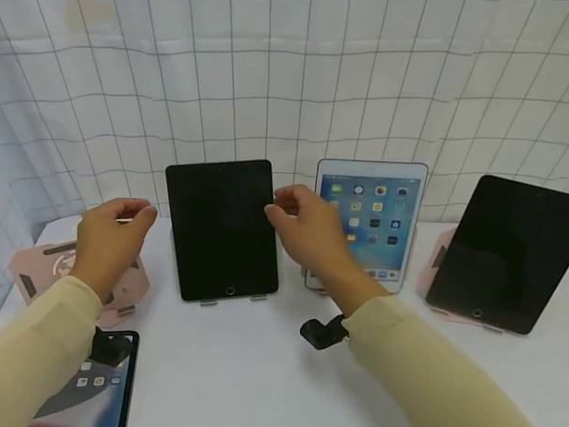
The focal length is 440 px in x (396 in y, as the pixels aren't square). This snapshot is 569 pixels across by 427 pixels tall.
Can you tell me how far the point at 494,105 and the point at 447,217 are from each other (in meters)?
0.21

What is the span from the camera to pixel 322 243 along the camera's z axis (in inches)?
18.44

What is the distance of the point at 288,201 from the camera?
1.773 ft

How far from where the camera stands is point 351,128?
2.086ft

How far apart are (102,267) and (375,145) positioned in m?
0.43

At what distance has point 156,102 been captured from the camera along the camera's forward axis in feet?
1.94

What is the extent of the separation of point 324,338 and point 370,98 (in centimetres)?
35.4

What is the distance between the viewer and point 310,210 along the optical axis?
486mm

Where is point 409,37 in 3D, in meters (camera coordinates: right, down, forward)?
(0.149, -0.231, 0.561)

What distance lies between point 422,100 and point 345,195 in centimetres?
18.6

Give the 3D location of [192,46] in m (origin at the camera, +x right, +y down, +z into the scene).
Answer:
(-0.110, -0.219, 0.540)

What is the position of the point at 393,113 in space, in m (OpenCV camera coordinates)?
(0.148, -0.151, 0.629)

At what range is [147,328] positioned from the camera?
1.816 feet

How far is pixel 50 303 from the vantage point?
367 millimetres

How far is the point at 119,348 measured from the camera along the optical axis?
0.43m

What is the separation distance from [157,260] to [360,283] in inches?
14.03

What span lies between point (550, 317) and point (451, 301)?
0.26m

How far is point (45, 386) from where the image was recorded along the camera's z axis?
1.079ft
